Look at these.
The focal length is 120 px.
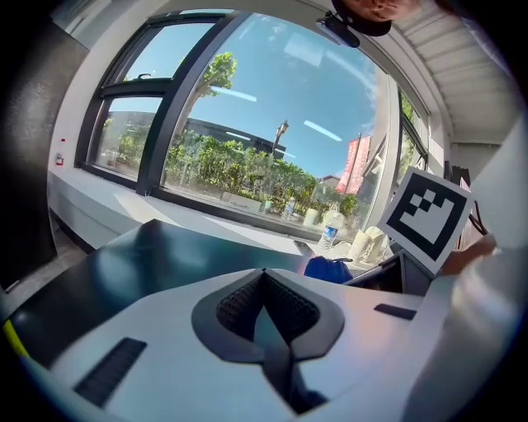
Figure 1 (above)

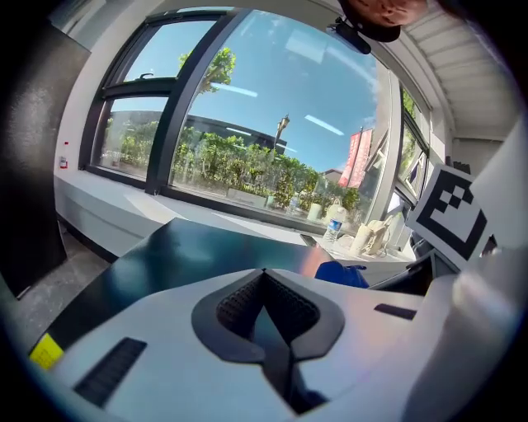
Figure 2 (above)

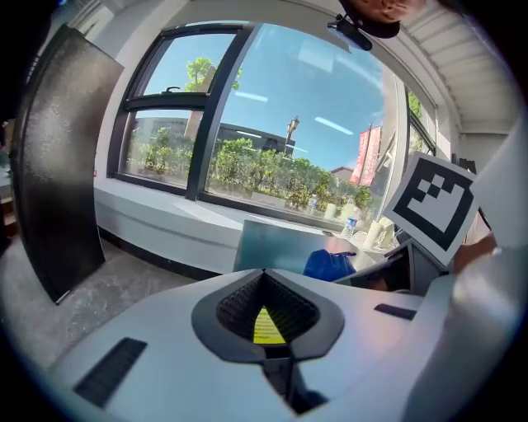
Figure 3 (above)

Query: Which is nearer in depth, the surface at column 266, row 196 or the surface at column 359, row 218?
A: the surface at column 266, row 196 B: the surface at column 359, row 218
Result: A
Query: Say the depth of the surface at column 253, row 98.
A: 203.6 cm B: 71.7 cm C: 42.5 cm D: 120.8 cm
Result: B
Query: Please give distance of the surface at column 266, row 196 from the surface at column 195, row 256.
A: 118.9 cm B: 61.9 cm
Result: B
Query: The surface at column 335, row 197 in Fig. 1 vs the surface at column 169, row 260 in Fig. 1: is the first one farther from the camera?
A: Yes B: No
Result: A
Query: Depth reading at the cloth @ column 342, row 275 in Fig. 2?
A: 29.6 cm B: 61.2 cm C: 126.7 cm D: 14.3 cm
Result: D
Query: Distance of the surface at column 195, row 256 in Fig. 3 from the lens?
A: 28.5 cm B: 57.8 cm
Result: B
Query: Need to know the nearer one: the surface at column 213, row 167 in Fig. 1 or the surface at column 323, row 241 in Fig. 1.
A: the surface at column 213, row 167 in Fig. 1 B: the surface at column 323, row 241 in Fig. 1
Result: B
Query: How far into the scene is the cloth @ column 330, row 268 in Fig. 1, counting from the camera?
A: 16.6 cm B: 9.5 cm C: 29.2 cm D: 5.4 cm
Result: A
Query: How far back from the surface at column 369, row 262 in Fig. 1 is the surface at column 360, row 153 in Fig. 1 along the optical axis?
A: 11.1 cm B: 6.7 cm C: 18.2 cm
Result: C
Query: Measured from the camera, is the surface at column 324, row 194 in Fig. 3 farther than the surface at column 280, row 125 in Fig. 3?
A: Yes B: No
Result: A
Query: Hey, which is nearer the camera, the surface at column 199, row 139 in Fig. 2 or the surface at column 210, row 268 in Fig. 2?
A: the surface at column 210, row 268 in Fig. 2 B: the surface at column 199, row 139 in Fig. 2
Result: A
